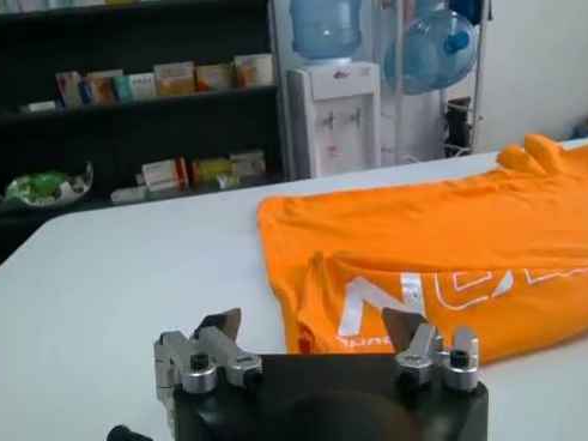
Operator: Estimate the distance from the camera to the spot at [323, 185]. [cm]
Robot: It's about 54.7 cm away.
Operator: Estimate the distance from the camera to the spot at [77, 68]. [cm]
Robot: It's about 157.8 cm away.
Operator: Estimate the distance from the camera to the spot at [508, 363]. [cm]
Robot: It's about 23.4 cm away.
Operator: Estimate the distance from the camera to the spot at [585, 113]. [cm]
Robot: It's about 206.2 cm away.
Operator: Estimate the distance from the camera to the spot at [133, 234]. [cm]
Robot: It's about 46.3 cm away.
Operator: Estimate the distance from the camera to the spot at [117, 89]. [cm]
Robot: It's about 155.4 cm away.
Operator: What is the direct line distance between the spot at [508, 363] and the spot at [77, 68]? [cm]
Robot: It's about 181.1 cm.
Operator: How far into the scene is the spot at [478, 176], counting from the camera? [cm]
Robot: I'd estimate 49.2 cm.
